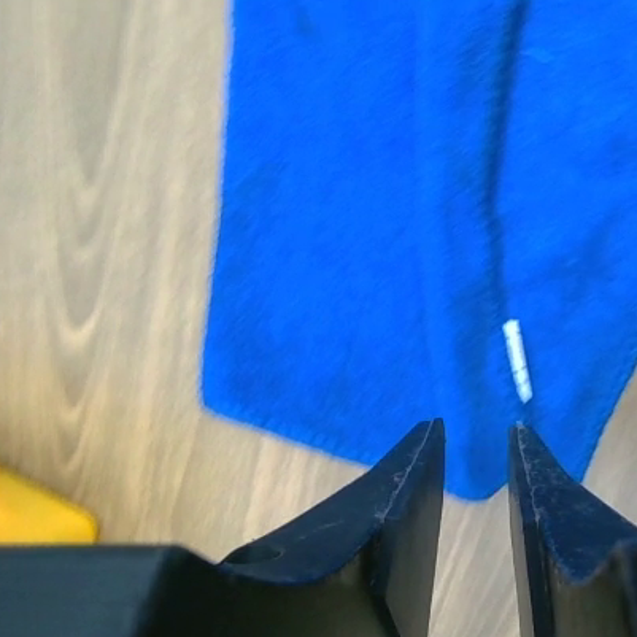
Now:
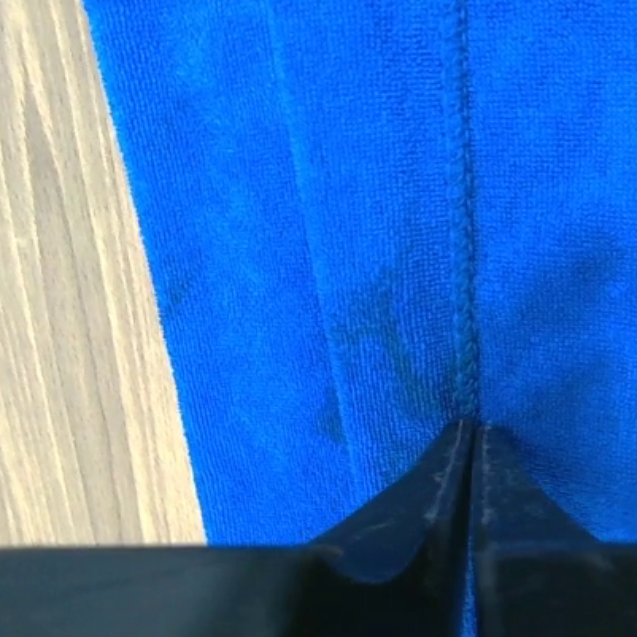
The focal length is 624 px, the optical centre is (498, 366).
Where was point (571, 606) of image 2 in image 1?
on the gripper
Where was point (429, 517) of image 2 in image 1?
on the gripper
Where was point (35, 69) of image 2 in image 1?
out of view
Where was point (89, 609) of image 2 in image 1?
on the gripper
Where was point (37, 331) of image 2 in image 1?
out of view
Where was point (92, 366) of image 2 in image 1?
out of view
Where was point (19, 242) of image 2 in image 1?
out of view
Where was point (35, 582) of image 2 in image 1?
on the gripper
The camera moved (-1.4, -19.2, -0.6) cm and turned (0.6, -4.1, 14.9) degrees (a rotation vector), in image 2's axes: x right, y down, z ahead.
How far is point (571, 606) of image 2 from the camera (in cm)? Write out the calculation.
Same point in image 1: it moves with the camera, so can't triangulate
Depth: about 3.2 cm
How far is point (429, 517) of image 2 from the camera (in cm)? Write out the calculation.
Same point in image 1: it moves with the camera, so can't triangulate
Depth: about 8.8 cm
